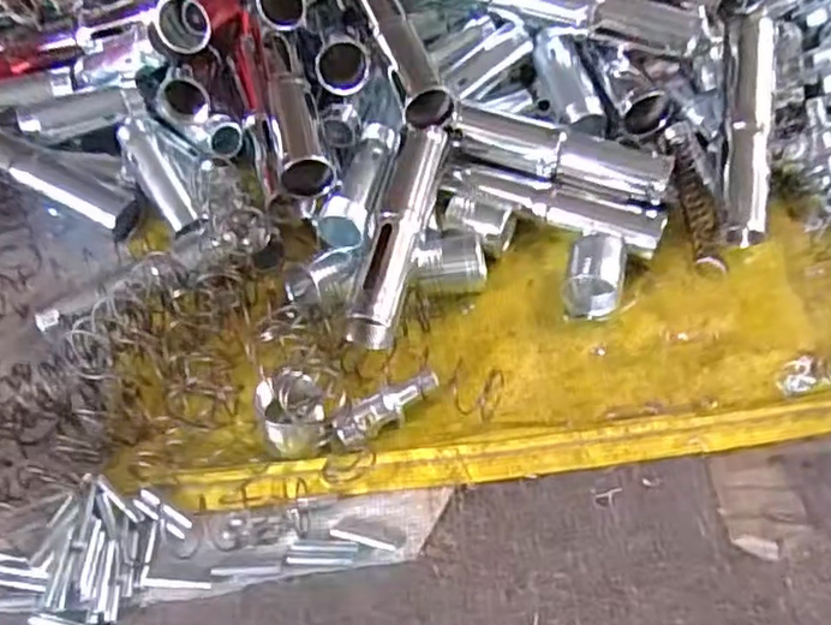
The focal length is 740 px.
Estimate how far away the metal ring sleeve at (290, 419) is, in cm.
32.5
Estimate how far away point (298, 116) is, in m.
0.391
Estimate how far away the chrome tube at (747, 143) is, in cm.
40.4
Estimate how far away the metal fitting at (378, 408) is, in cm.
33.6
